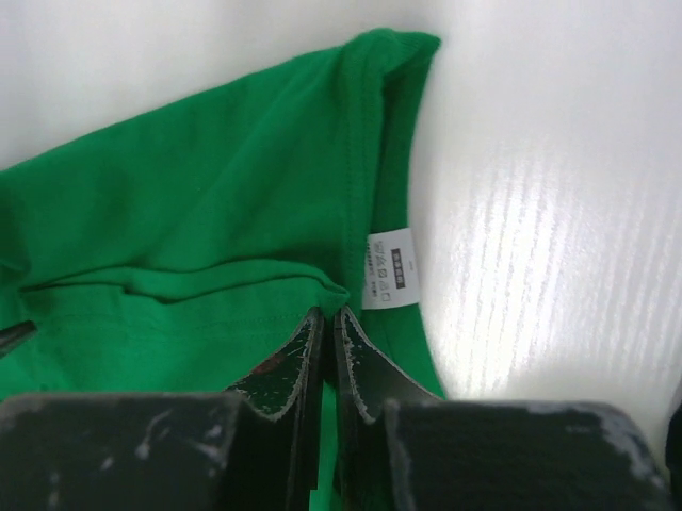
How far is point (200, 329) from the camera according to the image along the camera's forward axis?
175 mm

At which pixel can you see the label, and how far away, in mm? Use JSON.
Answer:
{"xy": [389, 268], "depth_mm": 159}

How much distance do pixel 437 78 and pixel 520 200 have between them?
5.4 cm

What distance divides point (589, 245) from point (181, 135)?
0.16 meters

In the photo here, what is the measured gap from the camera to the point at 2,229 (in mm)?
179

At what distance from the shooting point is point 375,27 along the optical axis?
147 millimetres

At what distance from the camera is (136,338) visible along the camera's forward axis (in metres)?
0.18

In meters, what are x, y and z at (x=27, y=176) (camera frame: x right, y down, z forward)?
(-0.132, -0.035, 0.173)

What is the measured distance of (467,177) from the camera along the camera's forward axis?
0.506ft

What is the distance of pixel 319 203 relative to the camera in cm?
15.5

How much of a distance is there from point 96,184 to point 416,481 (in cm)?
18.2

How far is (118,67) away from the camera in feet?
0.55

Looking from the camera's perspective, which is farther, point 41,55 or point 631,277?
point 41,55

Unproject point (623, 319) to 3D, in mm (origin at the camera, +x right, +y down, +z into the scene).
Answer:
(107, 23, 157)

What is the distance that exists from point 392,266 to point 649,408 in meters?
0.12

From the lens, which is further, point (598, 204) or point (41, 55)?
point (41, 55)

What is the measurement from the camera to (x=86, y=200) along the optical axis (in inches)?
6.81
